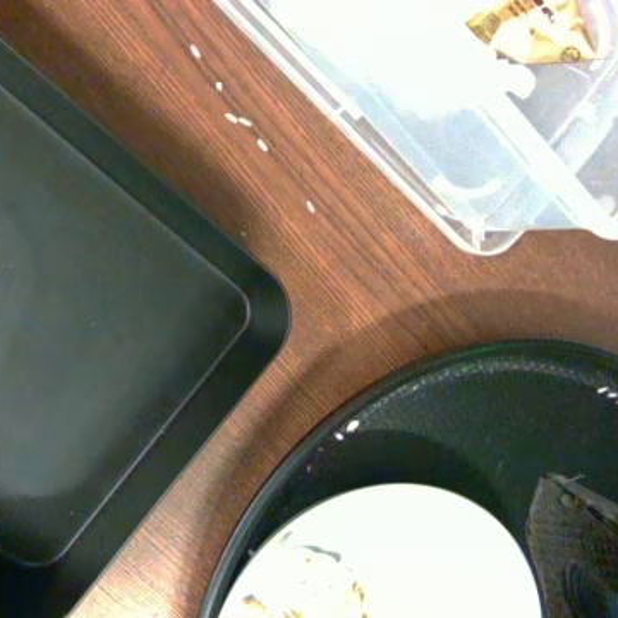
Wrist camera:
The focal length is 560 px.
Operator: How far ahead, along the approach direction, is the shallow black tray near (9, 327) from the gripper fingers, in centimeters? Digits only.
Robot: 15.4
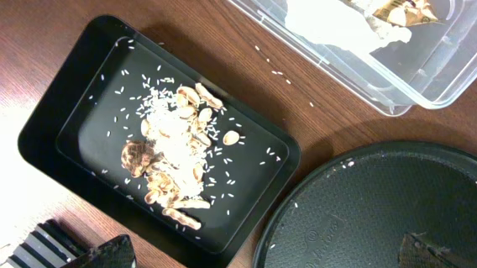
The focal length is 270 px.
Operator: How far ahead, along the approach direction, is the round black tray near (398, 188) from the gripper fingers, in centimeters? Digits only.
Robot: 21.1
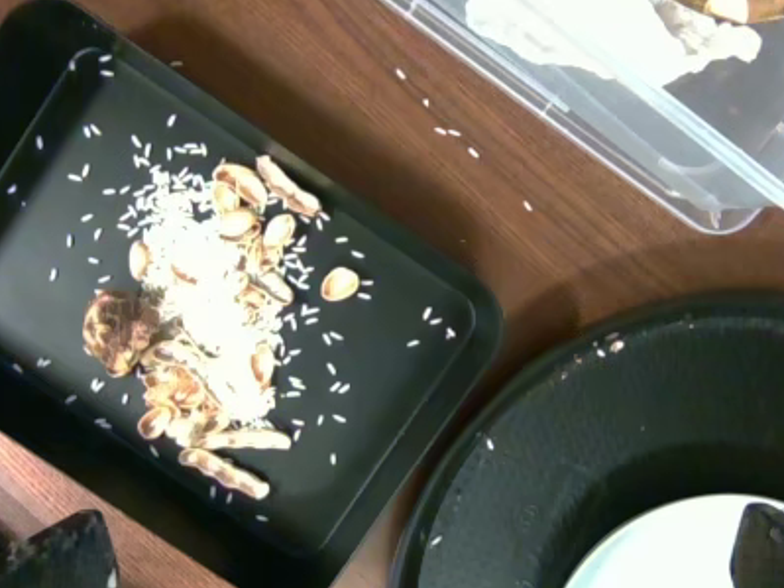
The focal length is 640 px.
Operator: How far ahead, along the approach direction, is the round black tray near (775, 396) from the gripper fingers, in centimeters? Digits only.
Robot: 21.3
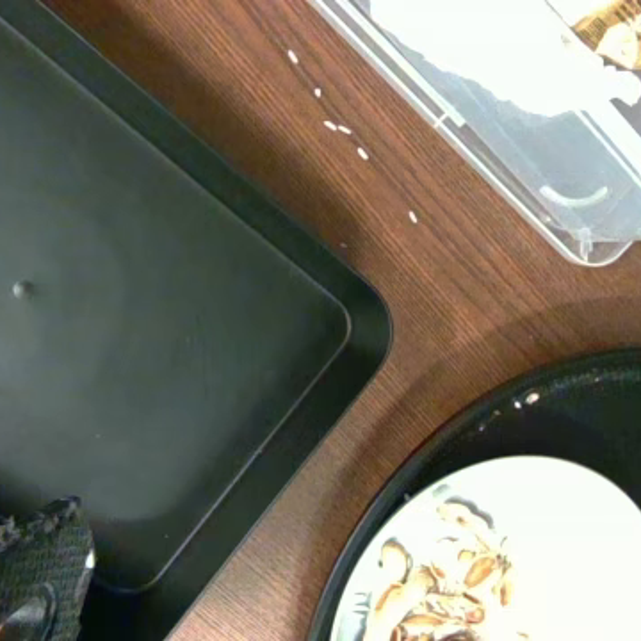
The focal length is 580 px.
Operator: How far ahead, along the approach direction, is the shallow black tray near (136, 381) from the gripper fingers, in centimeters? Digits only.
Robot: 14.9
